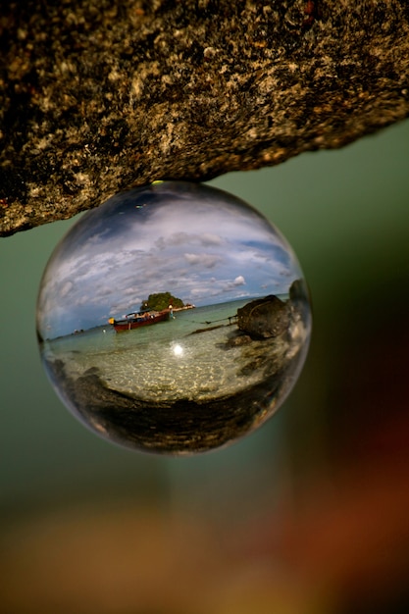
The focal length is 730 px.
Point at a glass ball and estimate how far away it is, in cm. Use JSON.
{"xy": [173, 319], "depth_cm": 21.0}
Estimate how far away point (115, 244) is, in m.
0.21
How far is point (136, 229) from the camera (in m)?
0.21
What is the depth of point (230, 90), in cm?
21.5
